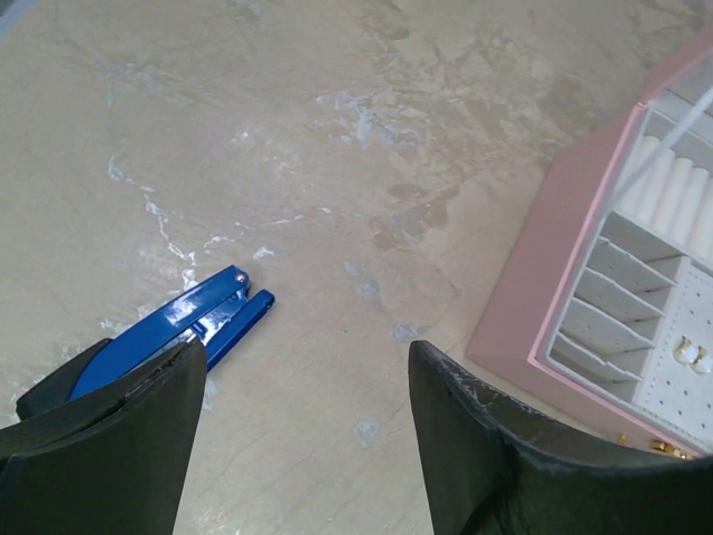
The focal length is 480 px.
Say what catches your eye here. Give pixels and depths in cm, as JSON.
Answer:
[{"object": "pink box", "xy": [541, 268], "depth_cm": 29.0}]

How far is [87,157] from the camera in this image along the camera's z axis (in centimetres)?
29.3

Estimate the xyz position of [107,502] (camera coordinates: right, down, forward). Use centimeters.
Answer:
(-4.3, 4.0, 7.9)

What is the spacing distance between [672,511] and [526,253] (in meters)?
0.29

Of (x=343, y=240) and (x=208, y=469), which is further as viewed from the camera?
(x=343, y=240)

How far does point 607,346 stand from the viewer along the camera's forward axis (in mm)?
282

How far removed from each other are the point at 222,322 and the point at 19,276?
12.8 centimetres

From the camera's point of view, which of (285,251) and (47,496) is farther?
(285,251)

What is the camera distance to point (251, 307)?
27.5 cm

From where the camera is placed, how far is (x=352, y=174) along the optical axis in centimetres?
33.0

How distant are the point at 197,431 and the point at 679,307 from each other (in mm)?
293

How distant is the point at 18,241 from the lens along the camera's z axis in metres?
0.28

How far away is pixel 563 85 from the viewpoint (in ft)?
1.24

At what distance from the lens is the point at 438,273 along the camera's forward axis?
33.3 centimetres

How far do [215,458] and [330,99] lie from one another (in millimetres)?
248

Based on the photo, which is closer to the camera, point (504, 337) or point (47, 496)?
point (47, 496)

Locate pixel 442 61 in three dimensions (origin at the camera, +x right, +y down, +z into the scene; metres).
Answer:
(0.063, -0.152, 0.357)

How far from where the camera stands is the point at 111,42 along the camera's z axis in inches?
12.06
